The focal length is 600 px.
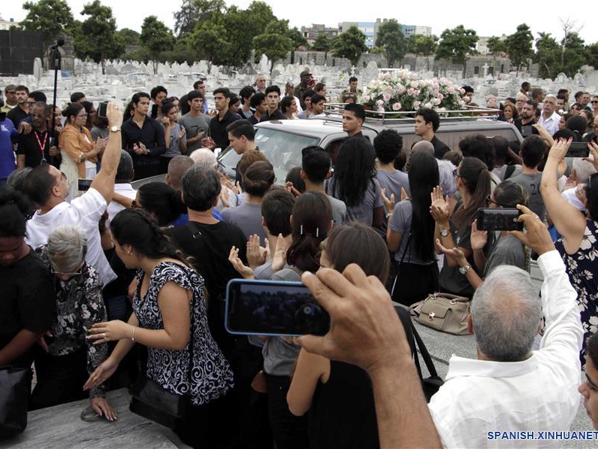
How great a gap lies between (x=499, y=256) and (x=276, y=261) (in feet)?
4.61

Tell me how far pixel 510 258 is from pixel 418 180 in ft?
3.75

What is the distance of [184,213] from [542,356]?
8.92 ft

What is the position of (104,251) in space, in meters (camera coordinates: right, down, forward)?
(-1.33, 0.19, 4.13)

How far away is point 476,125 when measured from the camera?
7.69m

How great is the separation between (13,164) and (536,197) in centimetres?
615

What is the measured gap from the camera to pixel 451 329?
3.93m

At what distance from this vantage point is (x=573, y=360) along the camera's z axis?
7.04ft

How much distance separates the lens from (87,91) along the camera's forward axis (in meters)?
17.7

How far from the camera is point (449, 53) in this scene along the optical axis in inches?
2360

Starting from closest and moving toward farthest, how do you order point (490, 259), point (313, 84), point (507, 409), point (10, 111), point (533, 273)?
point (507, 409)
point (490, 259)
point (533, 273)
point (10, 111)
point (313, 84)

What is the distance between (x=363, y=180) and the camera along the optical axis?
16.4 ft

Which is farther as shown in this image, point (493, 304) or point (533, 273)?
point (533, 273)

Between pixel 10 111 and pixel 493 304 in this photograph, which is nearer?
pixel 493 304

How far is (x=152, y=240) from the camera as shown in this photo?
301 centimetres

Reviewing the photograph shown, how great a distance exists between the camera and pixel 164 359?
3.03 m

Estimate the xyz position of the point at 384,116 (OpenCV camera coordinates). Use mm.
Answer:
(1093, -1387, 7702)

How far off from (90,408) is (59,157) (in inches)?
216

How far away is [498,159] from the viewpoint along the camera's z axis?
6.68 metres

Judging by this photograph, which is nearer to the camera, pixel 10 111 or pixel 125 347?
pixel 125 347

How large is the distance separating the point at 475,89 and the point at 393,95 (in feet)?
58.6

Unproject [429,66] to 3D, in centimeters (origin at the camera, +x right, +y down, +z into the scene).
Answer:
(1195, -1446, 5508)

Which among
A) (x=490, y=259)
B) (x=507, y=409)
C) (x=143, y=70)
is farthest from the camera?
(x=143, y=70)
